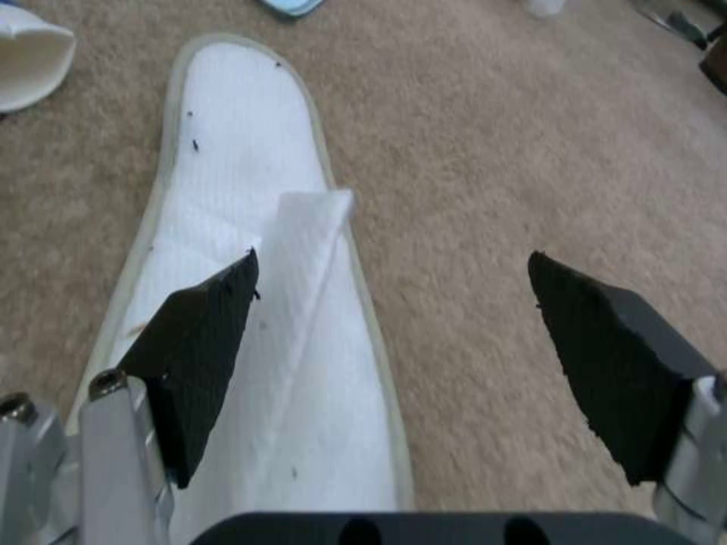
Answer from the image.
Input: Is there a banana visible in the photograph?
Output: No, there is no banana visible in the photograph.
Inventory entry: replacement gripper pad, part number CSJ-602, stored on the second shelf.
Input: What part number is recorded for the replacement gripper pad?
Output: The recorded part number is CSJ-602.
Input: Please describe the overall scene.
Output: A gripper with dark pads and grey metallic links is positioned above a beige carpet. Beneath its left finger lies an elongated white fabric item with a rounded end, a pale border and small dark specks. Several other objects, including a white one and a light blue one, are partly visible along the upper edge of the view.
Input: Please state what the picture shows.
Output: The picture shows a two-fingered gripper with black pads above a long white fabric item with pale grey-green edging on a beige carpet.
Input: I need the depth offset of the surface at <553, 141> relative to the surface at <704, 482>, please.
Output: Around 0.321 m
